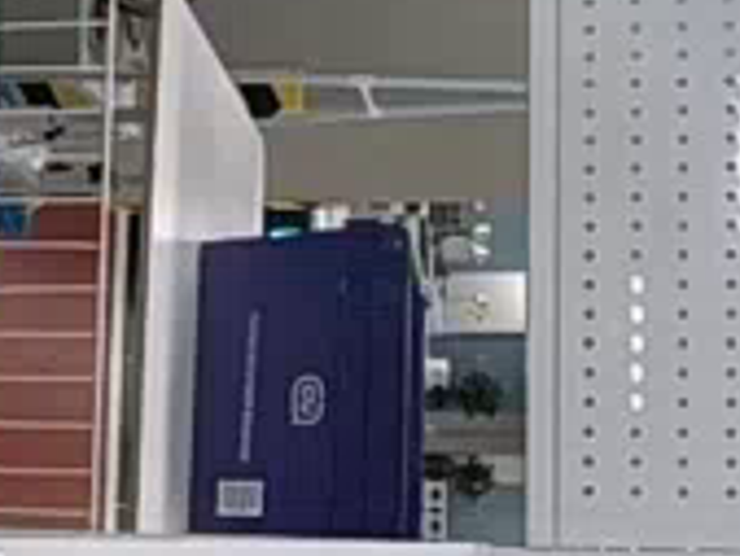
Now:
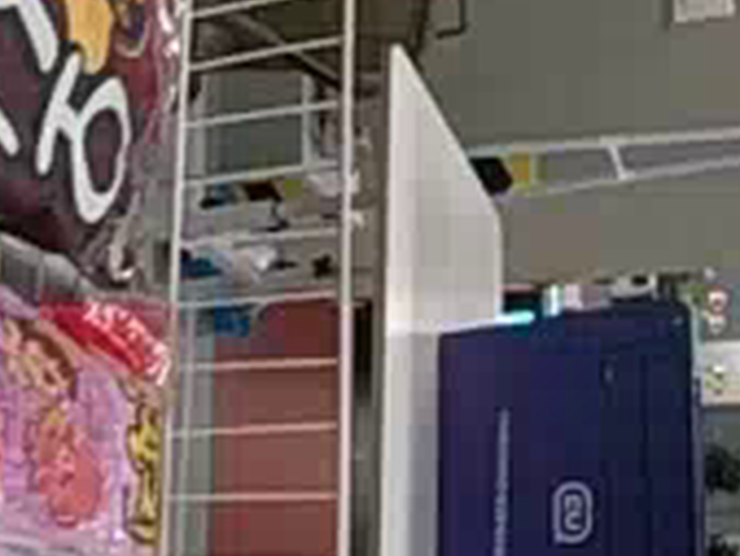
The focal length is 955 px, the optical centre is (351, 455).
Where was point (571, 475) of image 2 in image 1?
[308, 368]
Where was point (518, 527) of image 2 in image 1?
[262, 410]
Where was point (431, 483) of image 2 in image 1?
[189, 373]
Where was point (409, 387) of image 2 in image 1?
[172, 287]
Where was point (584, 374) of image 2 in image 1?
[322, 284]
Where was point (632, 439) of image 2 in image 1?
[358, 341]
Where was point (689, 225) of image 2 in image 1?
[437, 161]
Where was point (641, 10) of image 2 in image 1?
out of view
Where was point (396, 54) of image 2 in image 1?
out of view
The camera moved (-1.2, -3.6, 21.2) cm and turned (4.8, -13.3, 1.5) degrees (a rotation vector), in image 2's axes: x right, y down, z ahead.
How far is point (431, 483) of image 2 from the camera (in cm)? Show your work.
In image 1: (189, 373)
Lens distortion: small
Without the rotation = (189, 373) rotated by (-4.8, 13.3, -1.5) degrees = (412, 455)
Disparity in y = 455 − 483 = -28 px
Pixels from centre = 455 − 455 = 0 px
Depth = (focal length × move down − pixels from centre × move ahead) ÷ disparity = (955 × (-3.6) − 0 × 21.2) ÷ (-28) = (-3438 − 0) ÷ (-28) = -3438 ÷ (-28) = 122.8 cm
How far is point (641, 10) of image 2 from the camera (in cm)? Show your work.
In image 1: out of view, so can't triangulate
Depth ≈ 206.7 cm
